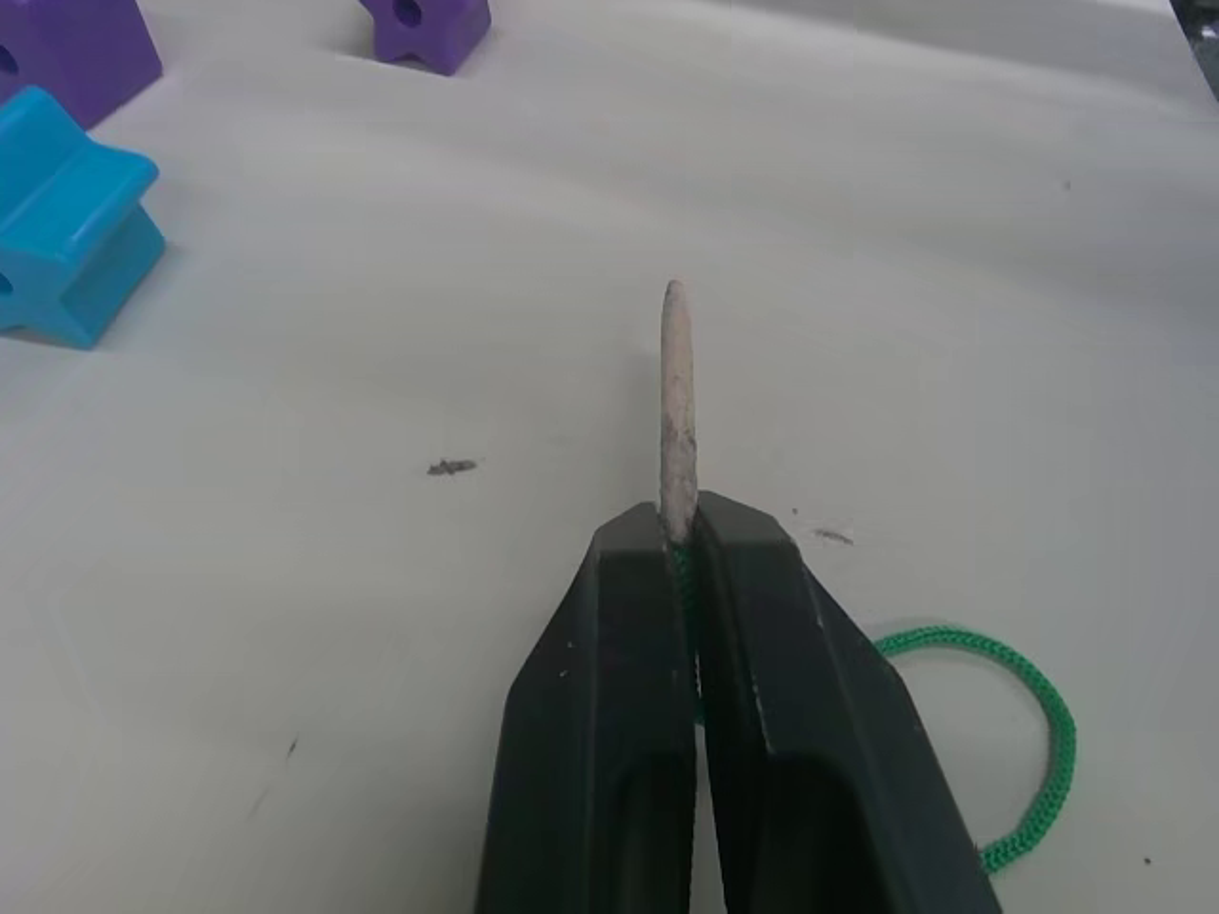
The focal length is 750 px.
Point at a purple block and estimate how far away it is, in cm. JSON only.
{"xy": [439, 33], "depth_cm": 18.1}
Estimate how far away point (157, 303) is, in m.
0.137
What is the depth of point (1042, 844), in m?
0.092
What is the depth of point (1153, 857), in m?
0.092
